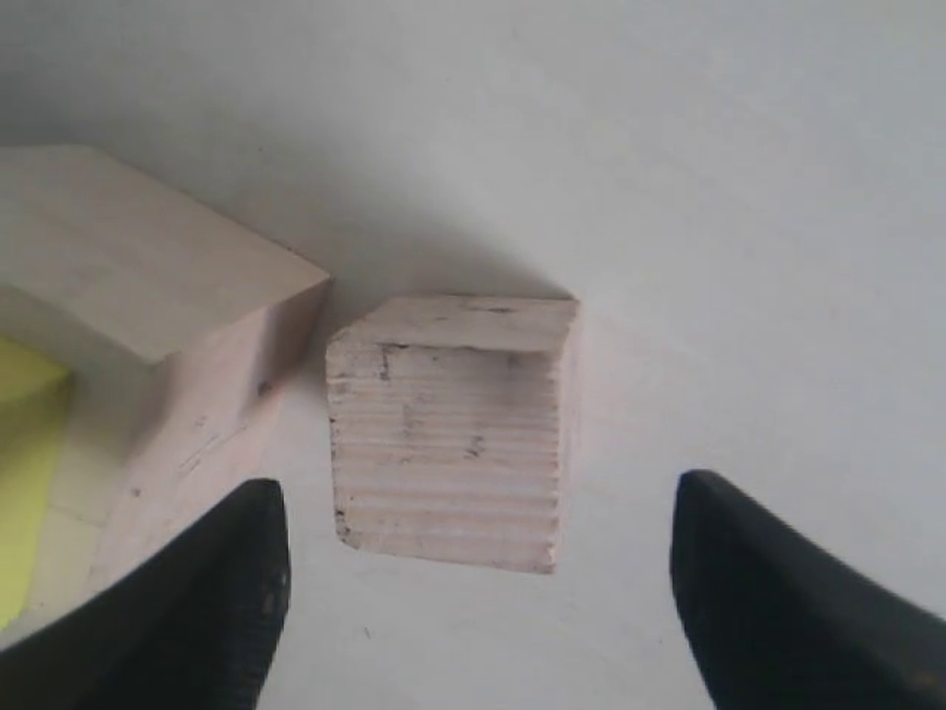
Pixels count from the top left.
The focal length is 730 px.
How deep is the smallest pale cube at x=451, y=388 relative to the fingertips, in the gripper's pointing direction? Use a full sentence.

Along where the gripper points, the separation between its tips and the smallest pale cube at x=451, y=388 is 35 mm.

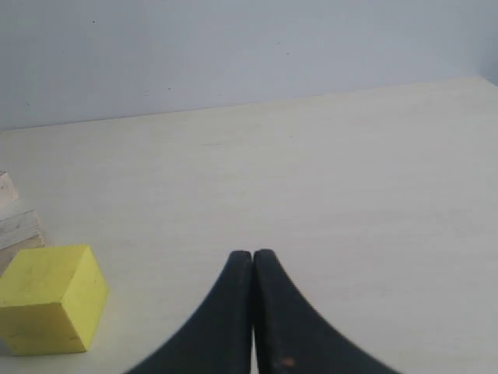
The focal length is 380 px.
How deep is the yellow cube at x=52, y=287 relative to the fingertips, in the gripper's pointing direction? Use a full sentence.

Along where the gripper points, the separation between its tips and the yellow cube at x=52, y=287 is 133 mm.

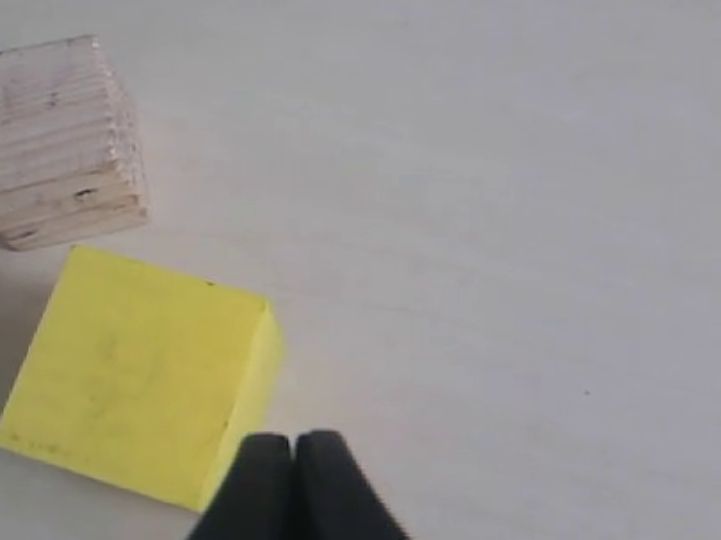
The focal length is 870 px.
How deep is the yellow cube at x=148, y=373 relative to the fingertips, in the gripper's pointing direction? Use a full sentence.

Along where the gripper points, the separation between its tips and the yellow cube at x=148, y=373 is 110 mm.

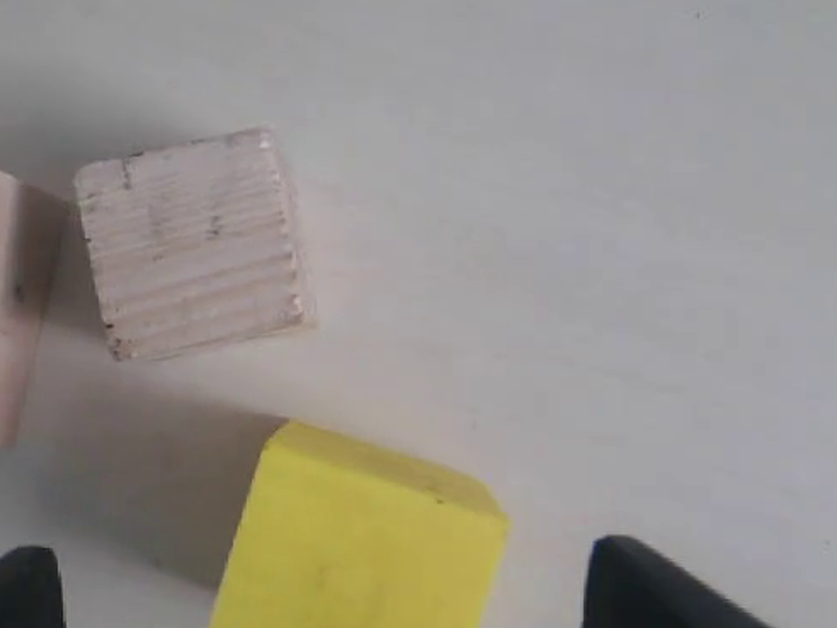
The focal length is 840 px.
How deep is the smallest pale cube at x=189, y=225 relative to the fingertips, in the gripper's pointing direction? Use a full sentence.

Along where the gripper points, the separation between its tips and the smallest pale cube at x=189, y=225 is 104 mm.

